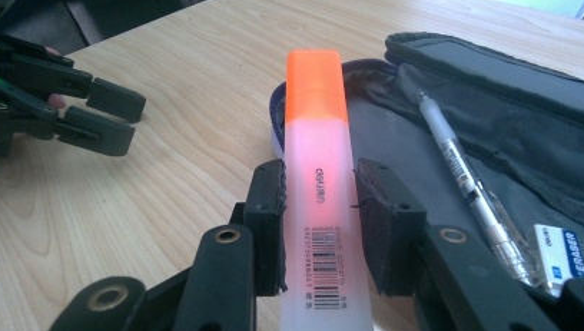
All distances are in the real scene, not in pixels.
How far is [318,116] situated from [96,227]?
16.9 cm

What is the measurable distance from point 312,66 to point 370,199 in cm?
6.7

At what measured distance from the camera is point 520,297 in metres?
0.051

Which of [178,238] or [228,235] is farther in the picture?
[178,238]

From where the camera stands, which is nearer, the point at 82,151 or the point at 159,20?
the point at 82,151

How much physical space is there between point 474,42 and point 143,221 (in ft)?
1.115

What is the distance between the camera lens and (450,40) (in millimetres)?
280

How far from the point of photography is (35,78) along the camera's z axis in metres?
0.224

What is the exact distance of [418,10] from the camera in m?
0.366

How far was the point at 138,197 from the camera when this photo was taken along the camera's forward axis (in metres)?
0.211

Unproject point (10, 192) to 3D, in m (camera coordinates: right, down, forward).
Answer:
(-0.202, 0.020, 0.223)

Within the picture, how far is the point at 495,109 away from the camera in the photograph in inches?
7.88

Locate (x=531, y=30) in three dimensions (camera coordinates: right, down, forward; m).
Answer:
(0.248, -0.139, 0.318)

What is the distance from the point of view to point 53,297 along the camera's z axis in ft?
0.554

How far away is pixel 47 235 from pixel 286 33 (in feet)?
0.946

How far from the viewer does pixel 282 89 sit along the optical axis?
7.95 inches

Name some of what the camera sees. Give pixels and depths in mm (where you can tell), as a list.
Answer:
- clear pen (464, 189)
- highlighter (319, 161): 99 mm
- eraser (563, 257): 143 mm

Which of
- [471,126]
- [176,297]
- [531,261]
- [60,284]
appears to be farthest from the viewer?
[471,126]
